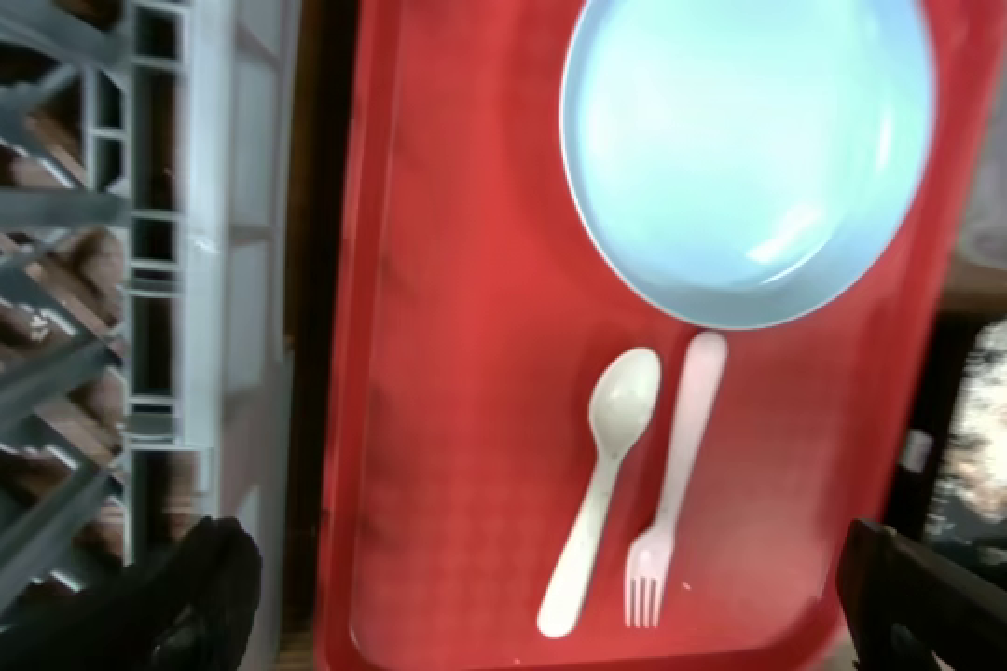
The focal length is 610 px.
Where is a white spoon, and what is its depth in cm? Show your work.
Position in the image: (620, 401)
Opposite edges: (545, 634), (640, 349)
Size in the image = sqrt((640 - 545)**2 + (634 - 349)**2) = 300 px
Physical size ~ 15.5 cm
Depth = focal length * physical size / size in the image = 610 * 15.5 / 300 = 31.5 cm
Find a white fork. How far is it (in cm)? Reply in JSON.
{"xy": [649, 556], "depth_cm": 31.6}
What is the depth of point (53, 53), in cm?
19.9
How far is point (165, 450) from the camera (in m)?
0.247
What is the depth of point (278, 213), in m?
0.214
